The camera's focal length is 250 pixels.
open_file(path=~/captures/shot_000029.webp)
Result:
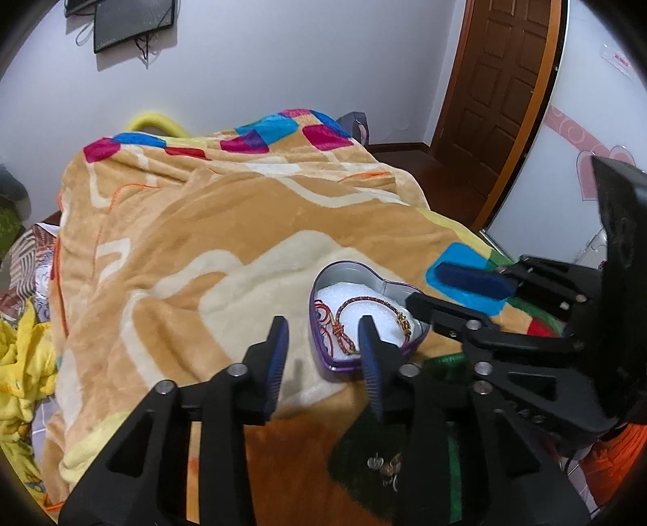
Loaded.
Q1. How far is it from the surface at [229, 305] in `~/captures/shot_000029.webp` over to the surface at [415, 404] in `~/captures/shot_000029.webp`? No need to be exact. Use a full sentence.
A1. The real-world distance between the surface at [229, 305] in `~/captures/shot_000029.webp` and the surface at [415, 404] in `~/captures/shot_000029.webp` is approximately 181 millimetres.

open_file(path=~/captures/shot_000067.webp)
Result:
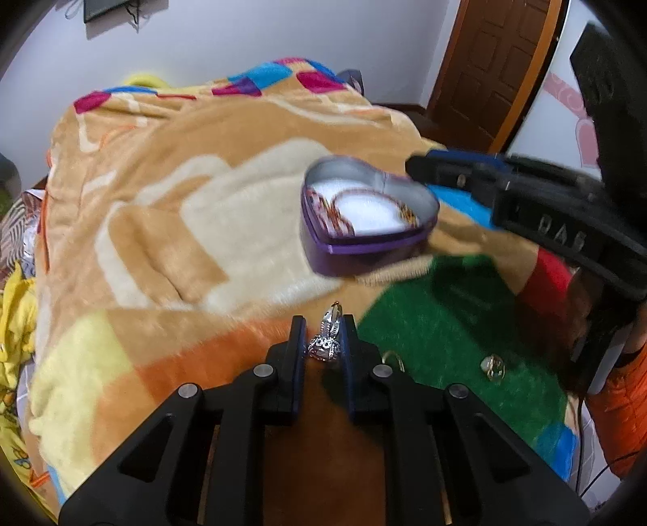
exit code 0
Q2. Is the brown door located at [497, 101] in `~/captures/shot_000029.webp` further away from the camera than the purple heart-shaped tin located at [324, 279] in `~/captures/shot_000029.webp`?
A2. yes

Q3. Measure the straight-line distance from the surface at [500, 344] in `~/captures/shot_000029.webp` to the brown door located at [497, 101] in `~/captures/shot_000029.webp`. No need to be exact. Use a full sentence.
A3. From the surface at [500, 344] in `~/captures/shot_000029.webp` to the brown door located at [497, 101] in `~/captures/shot_000029.webp` it is 1903 millimetres.

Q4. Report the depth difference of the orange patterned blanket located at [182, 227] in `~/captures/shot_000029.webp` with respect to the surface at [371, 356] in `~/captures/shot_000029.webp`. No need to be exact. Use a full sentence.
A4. The camera's distance to the orange patterned blanket located at [182, 227] in `~/captures/shot_000029.webp` is greater than its distance to the surface at [371, 356] in `~/captures/shot_000029.webp` by 137 millimetres.

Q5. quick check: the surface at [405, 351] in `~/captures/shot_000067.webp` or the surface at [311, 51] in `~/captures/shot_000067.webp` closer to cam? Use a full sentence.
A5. Comparing the surface at [405, 351] in `~/captures/shot_000067.webp` with the surface at [311, 51] in `~/captures/shot_000067.webp`, the nearer to the camera is the surface at [405, 351] in `~/captures/shot_000067.webp`.

